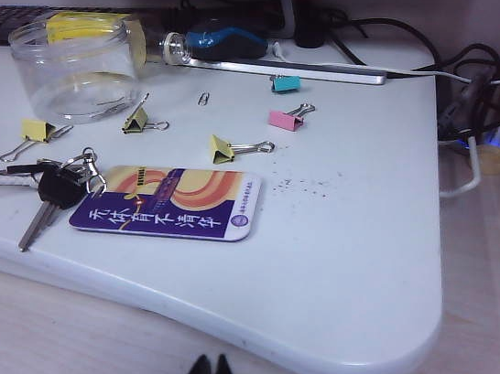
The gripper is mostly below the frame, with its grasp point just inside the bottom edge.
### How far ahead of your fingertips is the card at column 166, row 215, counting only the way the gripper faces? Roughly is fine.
6 inches

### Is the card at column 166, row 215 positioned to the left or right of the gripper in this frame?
left

